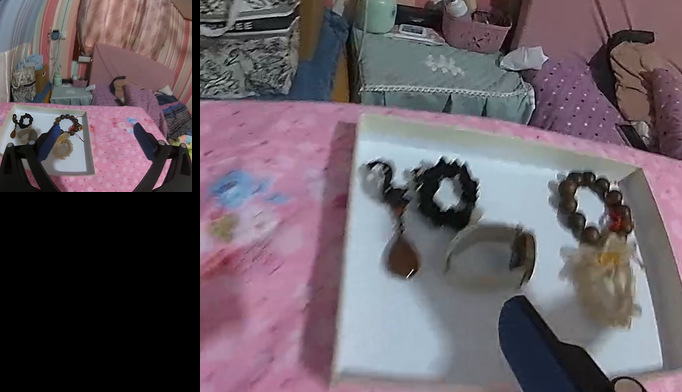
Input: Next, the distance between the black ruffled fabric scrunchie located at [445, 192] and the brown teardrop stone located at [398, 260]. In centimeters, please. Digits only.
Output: 9.0
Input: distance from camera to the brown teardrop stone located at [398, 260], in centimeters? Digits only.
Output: 31.8
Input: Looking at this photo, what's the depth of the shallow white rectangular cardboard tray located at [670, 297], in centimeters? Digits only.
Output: 36.9
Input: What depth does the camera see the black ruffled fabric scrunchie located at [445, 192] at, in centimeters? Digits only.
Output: 38.2
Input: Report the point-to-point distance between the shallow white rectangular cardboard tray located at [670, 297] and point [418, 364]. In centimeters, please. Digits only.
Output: 26.9
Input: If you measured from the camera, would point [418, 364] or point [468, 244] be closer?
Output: point [418, 364]
